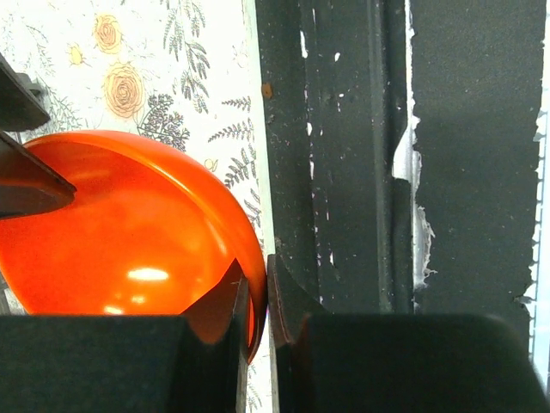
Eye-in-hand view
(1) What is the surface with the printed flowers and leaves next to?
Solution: It is next to a black, worn-looking surface on its right.
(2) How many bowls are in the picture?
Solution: There is one bowl.
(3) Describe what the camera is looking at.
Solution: Dark gripper fingers are close to a shiny orange bowl, with one pair of tips at its rim. The bowl sits over a white surface printed with orange flowers and dark leaves. To the right is a black surface with ridges and patches of white where it looks chipped or peeling.
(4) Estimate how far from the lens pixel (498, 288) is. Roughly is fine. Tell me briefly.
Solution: Pixel (498, 288) sits about 203 millimeters away.
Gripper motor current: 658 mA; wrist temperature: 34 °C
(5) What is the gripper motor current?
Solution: 658 mA
